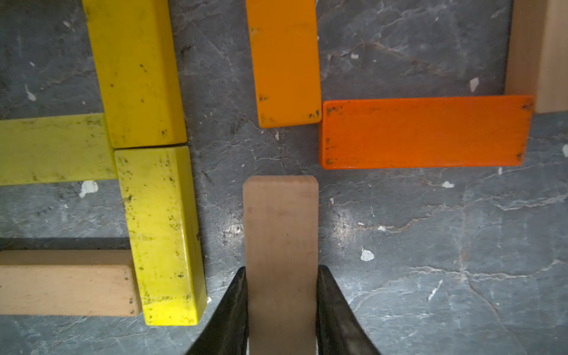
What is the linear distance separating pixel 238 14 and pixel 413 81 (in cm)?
8.9

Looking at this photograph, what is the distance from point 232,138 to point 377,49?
0.267 feet

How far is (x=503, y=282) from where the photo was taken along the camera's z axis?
11.3 cm

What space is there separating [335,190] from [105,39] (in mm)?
122

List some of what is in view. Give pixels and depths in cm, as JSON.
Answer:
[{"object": "amber block", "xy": [285, 61], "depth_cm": 8.4}, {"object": "tan block", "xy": [280, 221], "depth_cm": 7.6}, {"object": "orange block", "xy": [425, 132], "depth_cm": 8.7}]

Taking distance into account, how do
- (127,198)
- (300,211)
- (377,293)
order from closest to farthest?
1. (300,211)
2. (127,198)
3. (377,293)

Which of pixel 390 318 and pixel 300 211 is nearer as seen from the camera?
pixel 300 211

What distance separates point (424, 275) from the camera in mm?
114

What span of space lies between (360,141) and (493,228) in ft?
0.305

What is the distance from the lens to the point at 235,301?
7.1 centimetres

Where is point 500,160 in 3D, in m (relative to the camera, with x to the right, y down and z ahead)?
(0.097, -0.004, 0.088)

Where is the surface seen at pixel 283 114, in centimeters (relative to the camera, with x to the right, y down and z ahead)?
(0.0, -2.3, 8.7)

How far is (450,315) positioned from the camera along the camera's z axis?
0.118 metres

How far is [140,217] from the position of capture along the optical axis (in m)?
0.096

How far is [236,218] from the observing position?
0.361 ft

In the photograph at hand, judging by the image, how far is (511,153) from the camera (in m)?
0.087

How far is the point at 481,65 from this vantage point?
0.095m

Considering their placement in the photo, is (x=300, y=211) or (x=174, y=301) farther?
(x=174, y=301)
